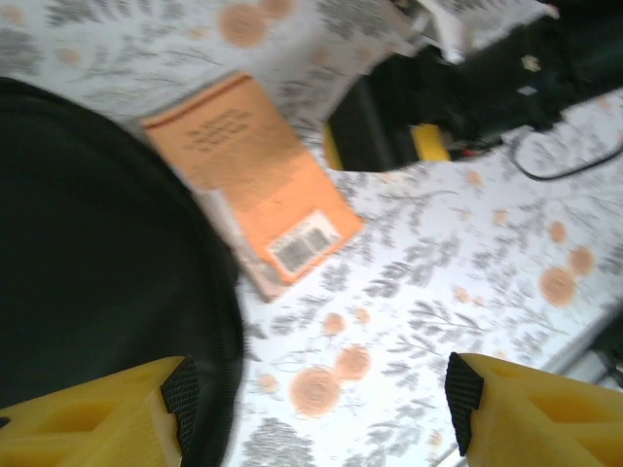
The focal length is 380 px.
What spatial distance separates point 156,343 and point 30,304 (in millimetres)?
94

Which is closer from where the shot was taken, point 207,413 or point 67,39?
point 207,413

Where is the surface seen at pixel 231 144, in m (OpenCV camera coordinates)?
(-0.069, -0.074, 0.315)

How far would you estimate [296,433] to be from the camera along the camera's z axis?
313mm

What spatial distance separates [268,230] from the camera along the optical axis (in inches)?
12.14

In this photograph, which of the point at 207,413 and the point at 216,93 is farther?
the point at 216,93

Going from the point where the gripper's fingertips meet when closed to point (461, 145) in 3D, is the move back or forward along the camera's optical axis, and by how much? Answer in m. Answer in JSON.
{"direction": "forward", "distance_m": 0.139}

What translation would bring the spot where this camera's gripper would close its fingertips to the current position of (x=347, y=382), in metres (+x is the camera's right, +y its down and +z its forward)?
(0.026, 0.094, 0.233)

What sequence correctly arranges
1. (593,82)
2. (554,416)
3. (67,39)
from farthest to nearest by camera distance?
(67,39) > (593,82) > (554,416)

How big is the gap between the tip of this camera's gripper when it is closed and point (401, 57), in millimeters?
194

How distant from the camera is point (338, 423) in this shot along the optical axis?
12.59 inches

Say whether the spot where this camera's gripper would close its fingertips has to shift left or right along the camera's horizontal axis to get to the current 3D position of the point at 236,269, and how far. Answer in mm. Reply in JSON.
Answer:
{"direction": "left", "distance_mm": 66}

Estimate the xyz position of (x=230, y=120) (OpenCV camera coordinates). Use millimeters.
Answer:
(-71, -96, 319)

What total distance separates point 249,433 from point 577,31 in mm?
343

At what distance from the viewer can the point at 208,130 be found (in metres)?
0.312

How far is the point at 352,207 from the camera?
1.148ft

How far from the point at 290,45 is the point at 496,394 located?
14.40 inches

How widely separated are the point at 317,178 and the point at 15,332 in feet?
0.836

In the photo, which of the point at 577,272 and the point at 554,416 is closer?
the point at 554,416

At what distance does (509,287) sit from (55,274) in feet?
1.294

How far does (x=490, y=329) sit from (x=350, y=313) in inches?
5.41

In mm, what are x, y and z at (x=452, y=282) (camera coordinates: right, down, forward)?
(130, 46, 357)

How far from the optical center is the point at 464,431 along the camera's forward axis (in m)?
0.085

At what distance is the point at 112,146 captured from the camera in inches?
12.04

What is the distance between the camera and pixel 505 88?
0.213 m

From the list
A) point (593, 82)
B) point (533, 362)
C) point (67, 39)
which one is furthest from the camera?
point (533, 362)

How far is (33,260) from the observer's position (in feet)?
0.928
